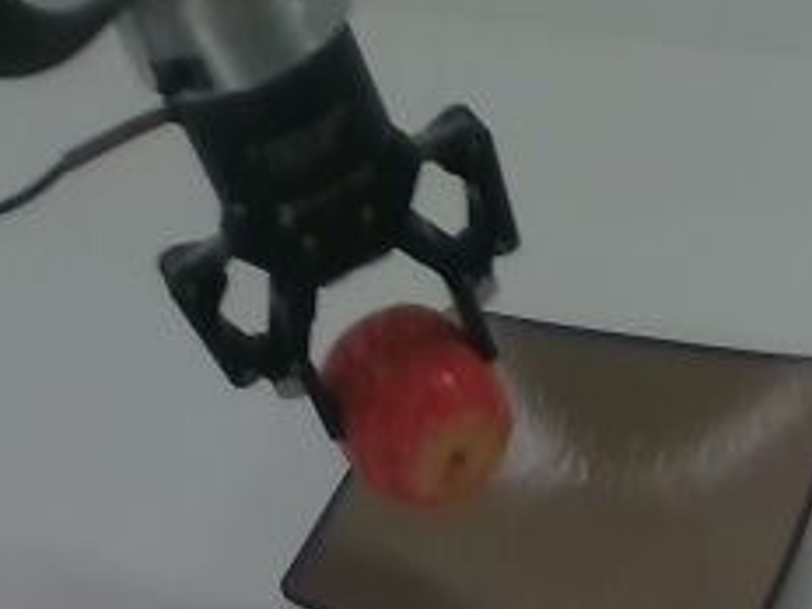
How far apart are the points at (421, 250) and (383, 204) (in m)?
0.029
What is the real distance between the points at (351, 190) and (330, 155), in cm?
4.1
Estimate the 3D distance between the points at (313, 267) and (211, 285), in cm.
4.0
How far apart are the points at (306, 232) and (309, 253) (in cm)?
0.9
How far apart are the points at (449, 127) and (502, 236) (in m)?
0.051
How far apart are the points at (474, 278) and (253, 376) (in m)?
0.097
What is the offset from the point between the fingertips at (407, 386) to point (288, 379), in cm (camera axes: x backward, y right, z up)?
2.6, -4.9, 0.6
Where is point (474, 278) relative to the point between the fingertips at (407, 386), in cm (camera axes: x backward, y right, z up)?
2.6, 2.6, 4.7
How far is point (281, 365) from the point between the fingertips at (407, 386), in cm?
6.4
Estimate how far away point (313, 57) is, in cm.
78.7
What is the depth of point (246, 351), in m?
0.837
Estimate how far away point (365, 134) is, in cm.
79.6
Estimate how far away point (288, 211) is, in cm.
82.0
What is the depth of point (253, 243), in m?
0.821
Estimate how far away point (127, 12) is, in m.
0.757
